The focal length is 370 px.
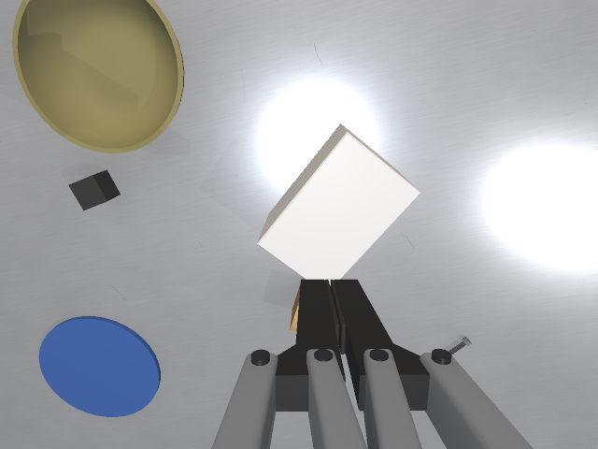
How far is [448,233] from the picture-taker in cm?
26.3

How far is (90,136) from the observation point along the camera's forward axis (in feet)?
0.759

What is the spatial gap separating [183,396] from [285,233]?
209 millimetres

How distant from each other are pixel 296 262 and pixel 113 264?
15.9 centimetres

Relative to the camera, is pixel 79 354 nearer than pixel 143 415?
Yes

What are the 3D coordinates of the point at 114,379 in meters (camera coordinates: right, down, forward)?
(-0.158, 0.132, 0.317)

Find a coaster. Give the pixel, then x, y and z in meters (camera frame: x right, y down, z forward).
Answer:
(100, 366), at (-0.167, 0.119, 0.313)

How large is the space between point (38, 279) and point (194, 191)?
150 mm

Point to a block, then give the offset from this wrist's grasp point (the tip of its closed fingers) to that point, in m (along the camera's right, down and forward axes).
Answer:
(335, 209), offset (0.008, -0.034, 0.053)

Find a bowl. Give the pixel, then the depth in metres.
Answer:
[99,69], 0.234 metres

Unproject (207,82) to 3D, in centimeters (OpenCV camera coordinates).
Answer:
(-5.8, -9.0, 23.7)

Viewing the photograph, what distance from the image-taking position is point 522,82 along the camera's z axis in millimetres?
228

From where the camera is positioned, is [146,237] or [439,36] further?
[146,237]

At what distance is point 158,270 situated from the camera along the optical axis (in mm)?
284

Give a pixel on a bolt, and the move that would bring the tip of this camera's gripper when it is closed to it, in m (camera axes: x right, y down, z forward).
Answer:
(460, 345), offset (0.113, 0.068, 0.142)

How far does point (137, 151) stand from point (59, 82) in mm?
59

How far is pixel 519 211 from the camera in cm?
25.5

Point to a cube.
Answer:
(94,190)

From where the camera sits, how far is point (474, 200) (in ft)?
0.834

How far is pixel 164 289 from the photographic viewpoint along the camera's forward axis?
289mm

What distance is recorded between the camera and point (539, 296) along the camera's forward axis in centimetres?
27.6
